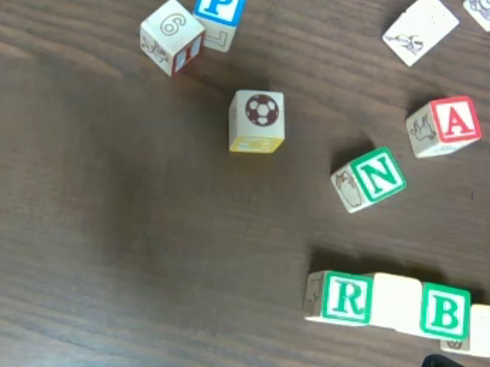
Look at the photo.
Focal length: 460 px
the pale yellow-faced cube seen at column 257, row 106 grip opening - 0.033m
